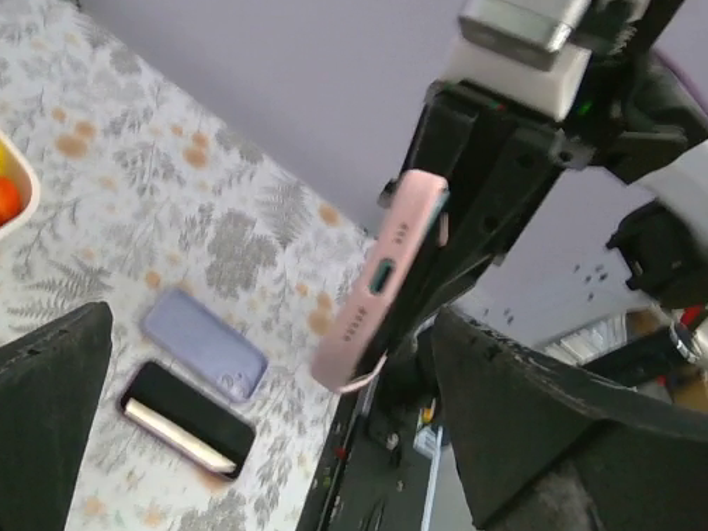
How much is the width of the phone at (165, 405)? Measure in inches. -> Around 2.5 inches.
How far back from the lens is the pink case? Measure in inches. -> Around 6.6 inches.
The phone at (165, 405): how long? Measure in inches. -> Around 5.7 inches.
I want to know how far the phone at (165, 405) is from the camera. Measure in inches. -> Around 22.3 inches.
